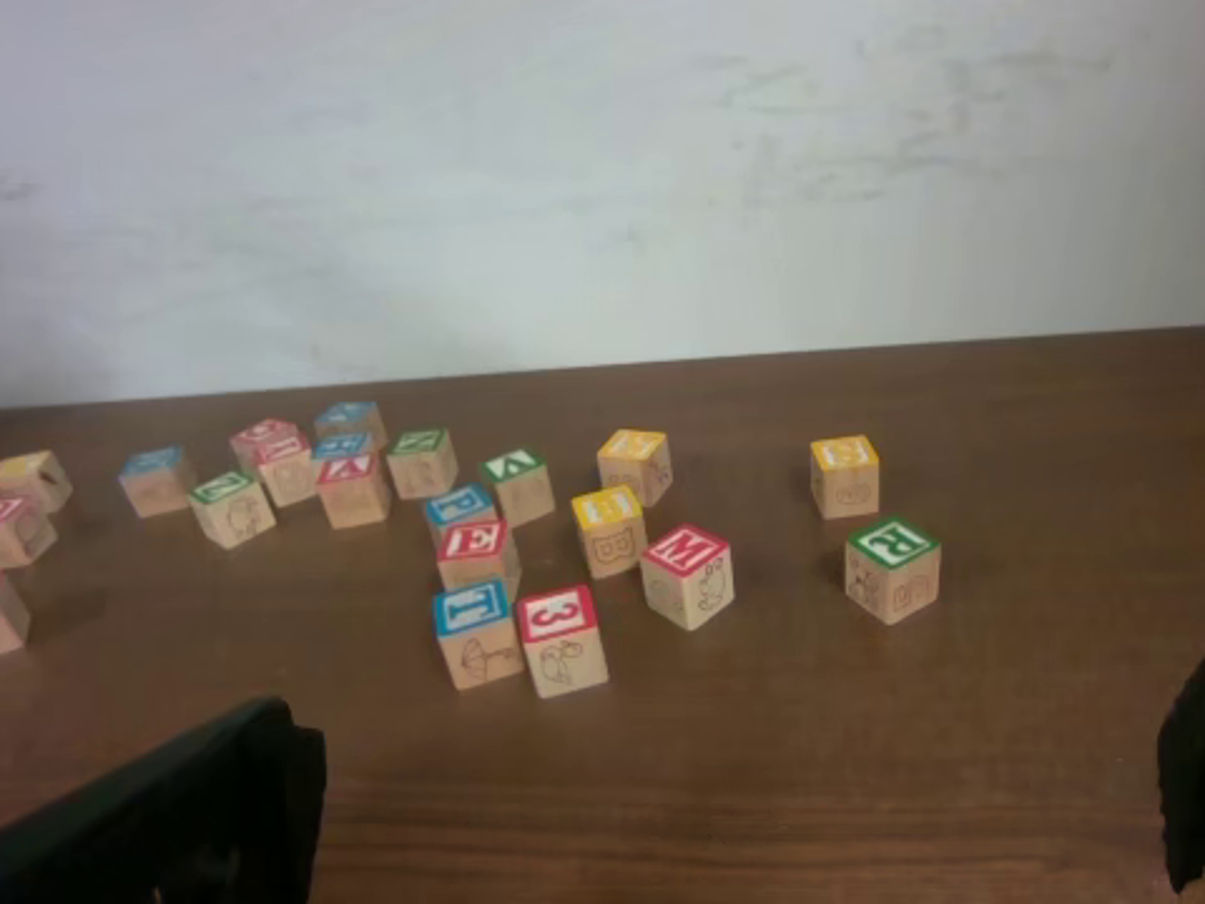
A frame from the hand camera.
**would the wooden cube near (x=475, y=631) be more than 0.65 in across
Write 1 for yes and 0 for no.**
1

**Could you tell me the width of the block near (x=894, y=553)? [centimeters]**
The block near (x=894, y=553): about 3.8 cm.

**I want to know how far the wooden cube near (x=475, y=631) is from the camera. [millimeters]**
333 mm or so.

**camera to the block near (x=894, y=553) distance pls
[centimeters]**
I'd estimate 34.6 cm.

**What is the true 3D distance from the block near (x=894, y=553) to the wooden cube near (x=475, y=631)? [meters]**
My estimate is 0.178 m.

